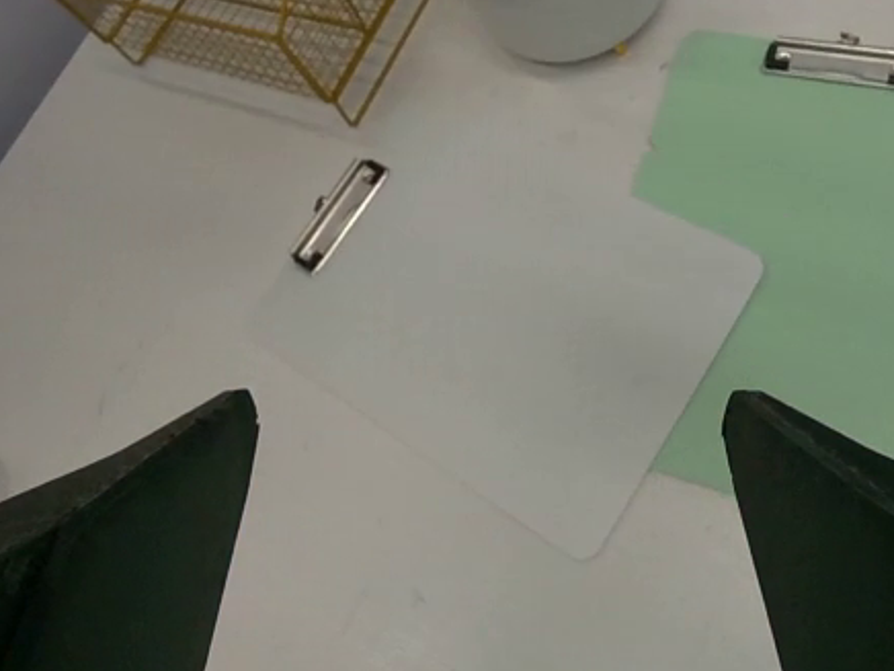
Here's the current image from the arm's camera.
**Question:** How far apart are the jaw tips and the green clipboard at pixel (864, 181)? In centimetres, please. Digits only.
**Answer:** 43.1

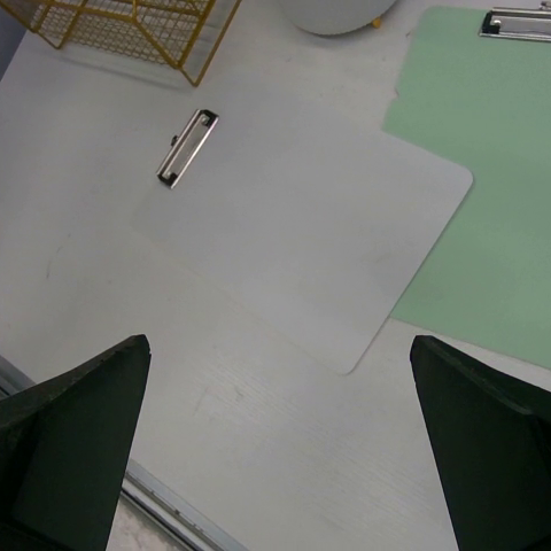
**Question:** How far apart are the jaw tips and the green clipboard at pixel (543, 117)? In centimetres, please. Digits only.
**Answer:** 37.0

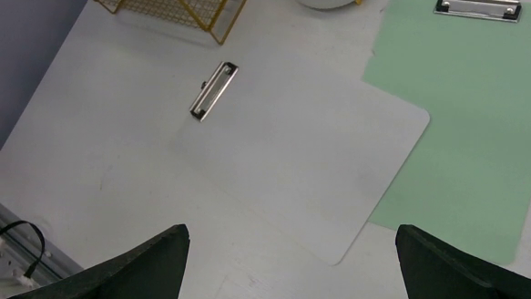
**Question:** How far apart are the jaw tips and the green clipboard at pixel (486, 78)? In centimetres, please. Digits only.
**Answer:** 37.7

